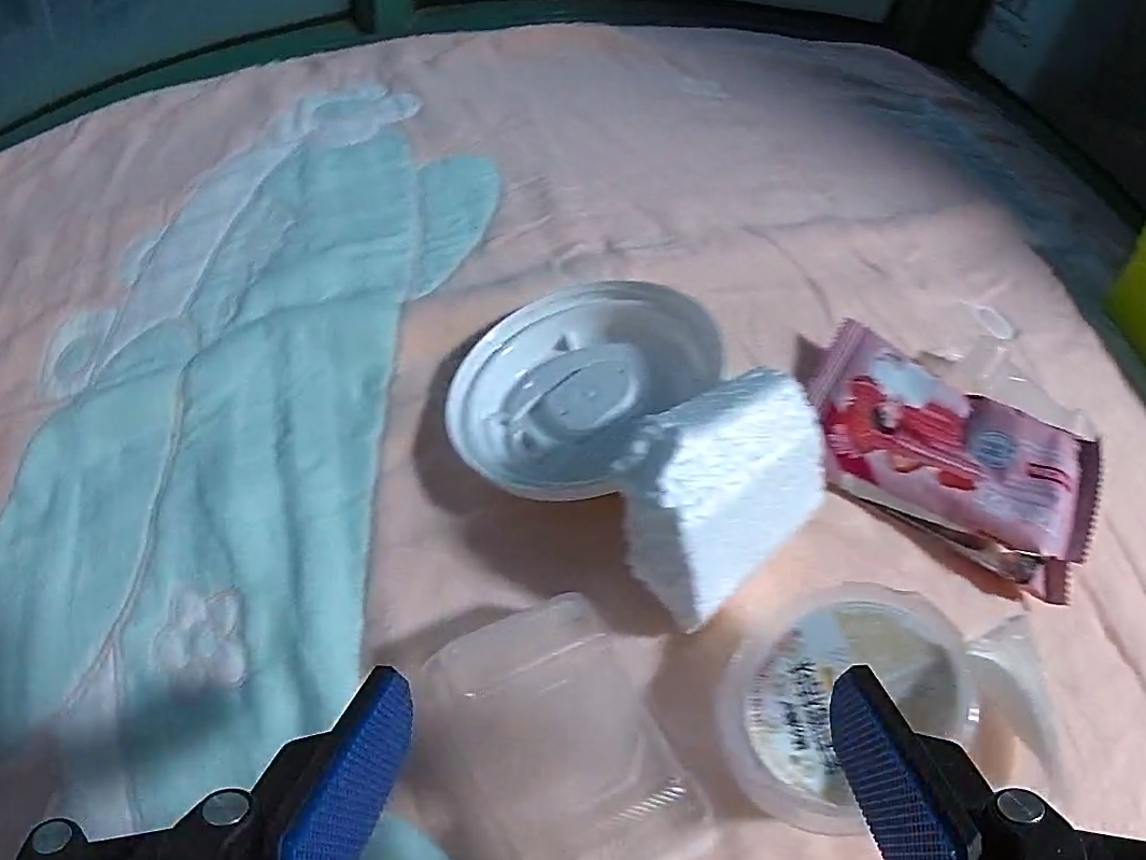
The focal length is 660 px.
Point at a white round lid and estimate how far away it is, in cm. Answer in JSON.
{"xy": [549, 399], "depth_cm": 23.0}
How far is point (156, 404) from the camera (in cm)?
21.6
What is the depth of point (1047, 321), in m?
0.330
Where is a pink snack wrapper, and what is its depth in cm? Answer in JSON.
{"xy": [967, 467], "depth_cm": 23.1}
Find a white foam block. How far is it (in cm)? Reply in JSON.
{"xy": [722, 477], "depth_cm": 16.7}
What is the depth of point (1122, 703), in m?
0.204
